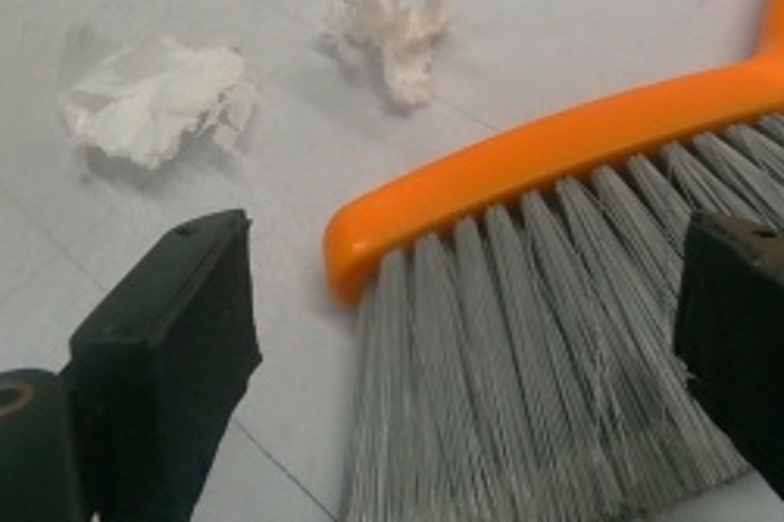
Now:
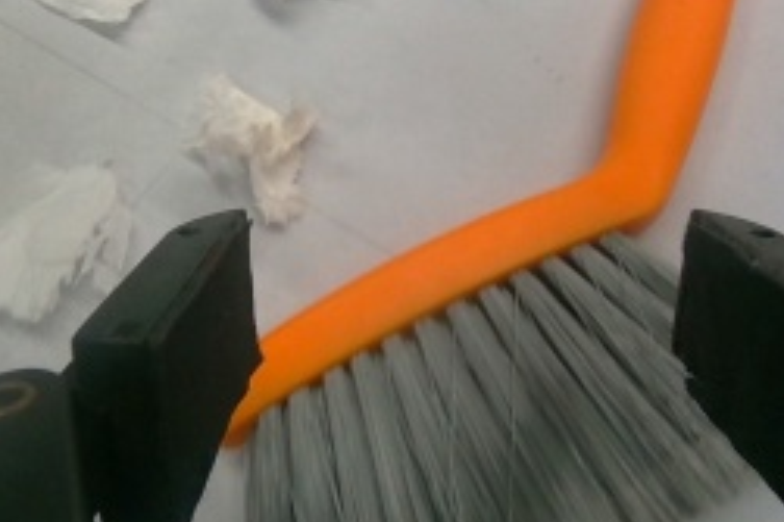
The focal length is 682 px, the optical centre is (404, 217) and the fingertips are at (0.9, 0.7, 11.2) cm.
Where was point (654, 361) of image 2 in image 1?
out of view
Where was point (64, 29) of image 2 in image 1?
out of view
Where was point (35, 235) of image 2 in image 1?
[162, 93]
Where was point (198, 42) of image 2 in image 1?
out of view
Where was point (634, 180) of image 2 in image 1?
out of view
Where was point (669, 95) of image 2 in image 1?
out of view
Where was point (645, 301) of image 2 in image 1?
out of view
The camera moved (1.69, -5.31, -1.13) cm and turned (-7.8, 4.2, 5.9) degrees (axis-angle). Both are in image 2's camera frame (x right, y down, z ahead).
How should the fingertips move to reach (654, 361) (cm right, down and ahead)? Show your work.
In image 1: out of view, so can't triangulate
Depth by eye ≈ 14.7 cm
Right of the camera = (x - centre x) · depth / focal length = (654 - 404) · 14.7 / 682 = 5.4 cm
Down from the camera = (y - centre y) · depth / focal length = (361 - 217) · 14.7 / 682 = 3.1 cm
Offset = (right, down, depth) - fingertips = (5.4, 3.1, 14.7) - (0.9, 0.7, 11.2) = (4.5, 2.4, 3.5) cm
Between the fingers? no
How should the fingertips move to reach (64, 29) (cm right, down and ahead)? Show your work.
In image 1: out of view, so can't triangulate
Depth by eye ≈ 21.9 cm
Right of the camera = (x - centre x) · depth / focal length = (64 - 404) · 21.9 / 682 = -10.9 cm
Down from the camera = (y - centre y) · depth / focal length = (29 - 217) · 21.9 / 682 = -6.0 cm
Offset = (right, down, depth) - fingertips = (-10.9, -6.0, 21.9) - (0.9, 0.7, 11.2) = (-11.8, -6.7, 10.7) cm
Between the fingers? no
